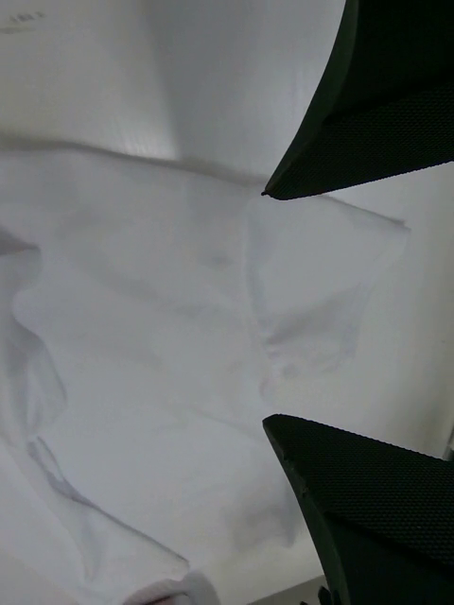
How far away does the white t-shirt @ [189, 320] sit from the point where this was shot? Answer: 280 millimeters.
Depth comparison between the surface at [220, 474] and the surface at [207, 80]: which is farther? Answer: The surface at [220, 474].
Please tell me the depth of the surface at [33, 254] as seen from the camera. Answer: 224 millimeters.
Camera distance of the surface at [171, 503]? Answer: 416 millimeters.
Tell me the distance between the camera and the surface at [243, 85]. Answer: 202 millimeters.
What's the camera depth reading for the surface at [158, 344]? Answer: 285 millimeters.
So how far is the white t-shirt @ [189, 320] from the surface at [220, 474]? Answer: 220 millimeters.
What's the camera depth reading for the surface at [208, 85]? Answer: 198 millimeters.
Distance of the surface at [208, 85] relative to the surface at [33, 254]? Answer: 141 millimeters.
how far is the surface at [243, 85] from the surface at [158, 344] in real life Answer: 185 millimeters.
